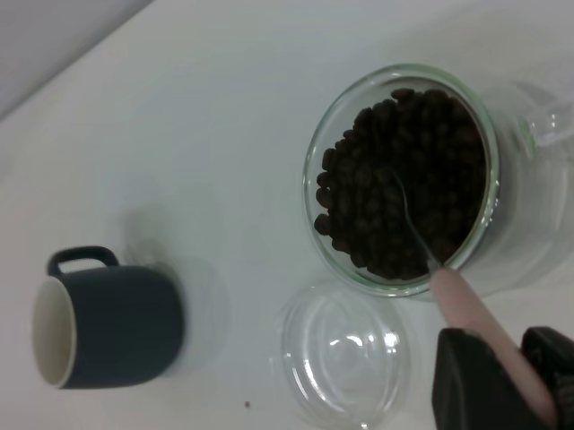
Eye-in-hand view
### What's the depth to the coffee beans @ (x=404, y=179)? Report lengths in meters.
0.217

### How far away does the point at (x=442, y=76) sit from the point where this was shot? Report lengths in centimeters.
19.8

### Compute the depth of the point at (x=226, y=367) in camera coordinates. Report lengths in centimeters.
38.5

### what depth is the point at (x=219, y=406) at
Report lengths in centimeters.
38.8

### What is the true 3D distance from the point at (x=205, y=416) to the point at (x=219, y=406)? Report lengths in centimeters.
1.9

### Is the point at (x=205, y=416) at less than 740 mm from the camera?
Yes.

